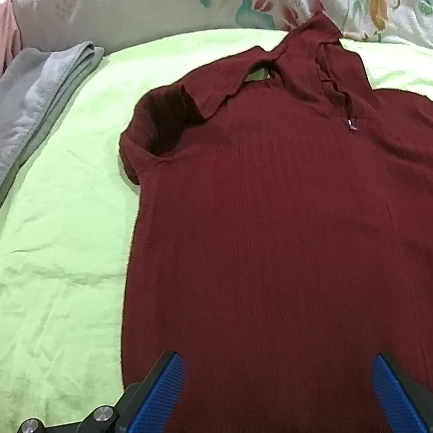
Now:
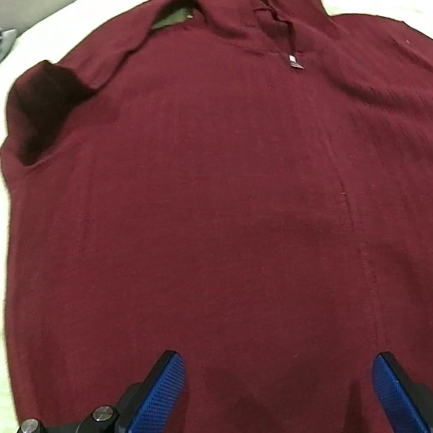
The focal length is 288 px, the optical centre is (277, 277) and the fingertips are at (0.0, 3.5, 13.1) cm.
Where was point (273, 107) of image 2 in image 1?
[340, 154]
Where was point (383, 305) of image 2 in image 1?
[412, 292]
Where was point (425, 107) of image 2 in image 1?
out of view
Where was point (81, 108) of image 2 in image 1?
[194, 130]
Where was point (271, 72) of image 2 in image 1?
[335, 130]
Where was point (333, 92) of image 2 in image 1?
[377, 148]
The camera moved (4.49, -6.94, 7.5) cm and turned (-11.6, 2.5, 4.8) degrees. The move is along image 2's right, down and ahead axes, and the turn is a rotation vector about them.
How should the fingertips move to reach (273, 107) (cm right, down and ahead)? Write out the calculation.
In image 1: (340, 154)
Lens distortion: too large to triangulate
Estimated depth ≈ 18.1 cm
Right of the camera ≈ -0.3 cm
Down from the camera ≈ -12.2 cm
Offset = (right, down, depth) − fingertips = (-0.3, -12.2, 18.1) − (0.0, 3.5, 13.1) = (-0.3, -15.7, 5.0) cm
Between the fingers? no
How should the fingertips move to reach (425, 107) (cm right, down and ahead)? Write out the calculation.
In image 1: out of view, so can't triangulate
Estimated depth ≈ 18.3 cm
Right of the camera ≈ 12.1 cm
Down from the camera ≈ -14.0 cm
Offset = (right, down, depth) − fingertips = (12.1, -14.0, 18.3) − (0.0, 3.5, 13.1) = (12.1, -17.5, 5.2) cm
Between the fingers? no
